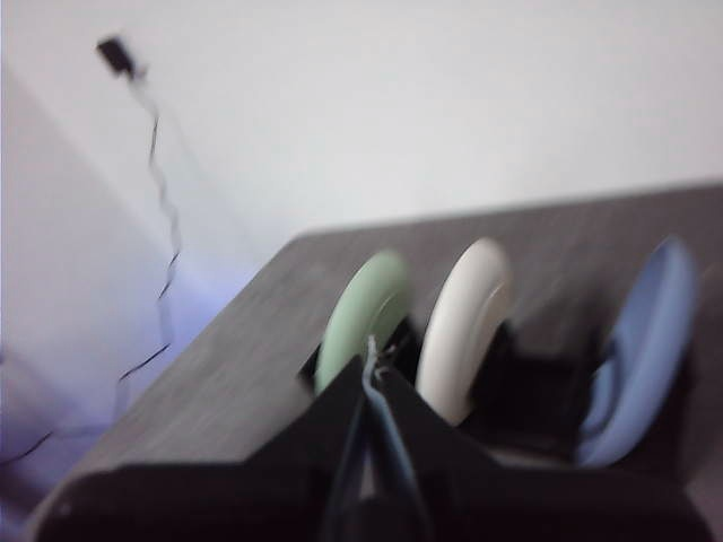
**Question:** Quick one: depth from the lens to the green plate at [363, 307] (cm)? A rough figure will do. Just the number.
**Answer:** 53

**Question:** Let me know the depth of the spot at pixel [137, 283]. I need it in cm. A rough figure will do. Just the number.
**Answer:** 182

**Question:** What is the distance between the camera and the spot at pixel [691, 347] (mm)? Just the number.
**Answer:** 500

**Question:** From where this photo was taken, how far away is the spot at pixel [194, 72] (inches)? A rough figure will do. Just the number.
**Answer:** 41

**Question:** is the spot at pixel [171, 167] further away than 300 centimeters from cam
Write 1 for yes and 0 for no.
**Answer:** 0

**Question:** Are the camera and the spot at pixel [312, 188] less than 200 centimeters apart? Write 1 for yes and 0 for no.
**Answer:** 1

